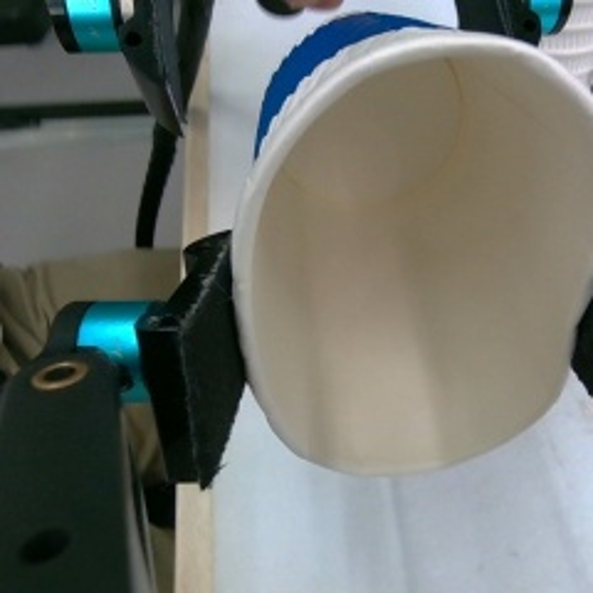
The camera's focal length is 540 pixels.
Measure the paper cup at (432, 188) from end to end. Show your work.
Physical size ≈ 7.6 cm
Edge pixels: (366, 473), (469, 33)
Apparent size = √((469 - 366)² + (473 - 33)²) = 452 px
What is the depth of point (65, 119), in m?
1.411
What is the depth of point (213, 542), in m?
0.203
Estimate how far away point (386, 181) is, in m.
0.164
